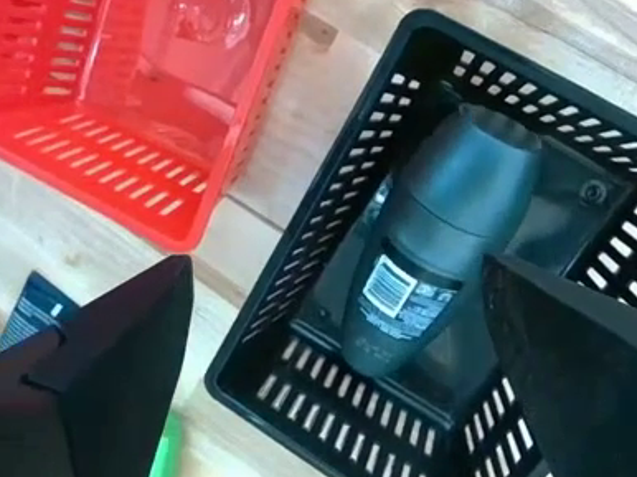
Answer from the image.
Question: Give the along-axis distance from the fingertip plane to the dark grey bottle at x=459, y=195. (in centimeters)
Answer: 6.4 cm

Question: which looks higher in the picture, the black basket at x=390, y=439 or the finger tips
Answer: the finger tips

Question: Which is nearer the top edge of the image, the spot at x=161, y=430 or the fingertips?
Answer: the fingertips

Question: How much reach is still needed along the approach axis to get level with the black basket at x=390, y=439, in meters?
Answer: 0.069 m

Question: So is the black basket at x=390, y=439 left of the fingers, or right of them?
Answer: right

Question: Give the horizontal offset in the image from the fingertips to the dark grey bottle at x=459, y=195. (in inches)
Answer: right: 1.6 in

